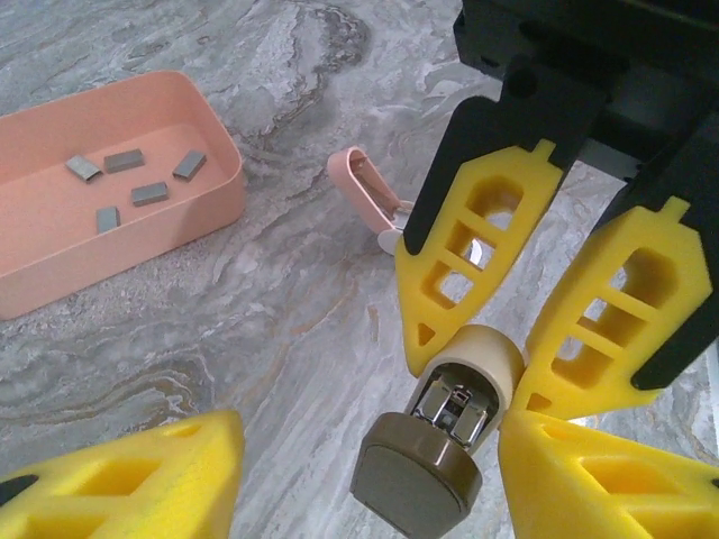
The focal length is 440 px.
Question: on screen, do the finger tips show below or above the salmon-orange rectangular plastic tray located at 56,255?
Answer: Below

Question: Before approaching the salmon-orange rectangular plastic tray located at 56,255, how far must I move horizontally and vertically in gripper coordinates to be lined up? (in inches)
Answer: Left 6.6 in; down 0.8 in

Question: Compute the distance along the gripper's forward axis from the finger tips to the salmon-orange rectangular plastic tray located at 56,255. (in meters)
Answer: Approx. 0.142 m

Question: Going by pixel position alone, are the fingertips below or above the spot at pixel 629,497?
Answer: Above

